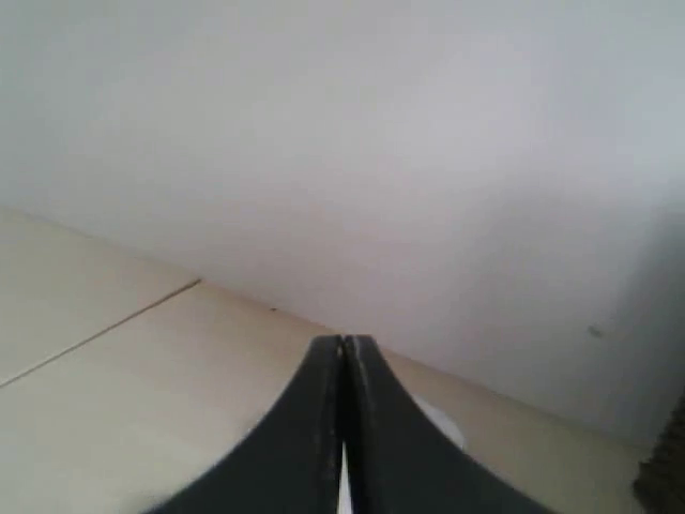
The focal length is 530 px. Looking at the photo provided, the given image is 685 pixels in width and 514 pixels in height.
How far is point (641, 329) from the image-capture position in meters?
0.605

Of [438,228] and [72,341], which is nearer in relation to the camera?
[72,341]

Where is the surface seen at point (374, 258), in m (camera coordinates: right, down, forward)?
(0.043, 0.032, 0.668)

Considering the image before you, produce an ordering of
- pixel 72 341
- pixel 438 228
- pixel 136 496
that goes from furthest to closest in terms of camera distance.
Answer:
pixel 438 228 > pixel 72 341 > pixel 136 496

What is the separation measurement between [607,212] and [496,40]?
0.226 m

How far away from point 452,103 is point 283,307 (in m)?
0.343

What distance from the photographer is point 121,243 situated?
760 mm

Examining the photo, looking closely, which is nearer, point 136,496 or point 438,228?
point 136,496

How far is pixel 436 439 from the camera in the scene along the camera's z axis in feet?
0.249

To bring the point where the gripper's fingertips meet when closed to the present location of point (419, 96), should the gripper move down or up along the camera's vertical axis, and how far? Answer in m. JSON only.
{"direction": "up", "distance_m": 0.190}

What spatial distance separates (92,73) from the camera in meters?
0.710

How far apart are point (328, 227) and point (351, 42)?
0.737ft

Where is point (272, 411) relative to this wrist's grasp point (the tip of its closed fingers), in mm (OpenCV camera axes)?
(-12, -4, -36)

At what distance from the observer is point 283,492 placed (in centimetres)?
6.2

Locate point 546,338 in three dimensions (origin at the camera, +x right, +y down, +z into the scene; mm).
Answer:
(246, 126, 635)

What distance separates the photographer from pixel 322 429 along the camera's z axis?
78mm

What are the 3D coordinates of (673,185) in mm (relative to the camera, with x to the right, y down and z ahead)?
(353, -50, 565)

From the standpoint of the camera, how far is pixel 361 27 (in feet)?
2.002

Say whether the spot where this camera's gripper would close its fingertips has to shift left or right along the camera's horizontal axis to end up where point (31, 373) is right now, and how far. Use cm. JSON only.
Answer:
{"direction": "left", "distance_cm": 27.1}

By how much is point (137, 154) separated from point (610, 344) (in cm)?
64.3

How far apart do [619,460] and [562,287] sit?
7.74 inches

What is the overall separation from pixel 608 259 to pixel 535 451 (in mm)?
225

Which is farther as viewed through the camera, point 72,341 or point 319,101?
point 319,101

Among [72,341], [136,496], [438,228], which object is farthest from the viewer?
[438,228]

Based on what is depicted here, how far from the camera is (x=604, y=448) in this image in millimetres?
607

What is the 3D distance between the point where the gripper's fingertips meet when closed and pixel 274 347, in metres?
0.518

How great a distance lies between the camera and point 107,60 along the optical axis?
2.297ft
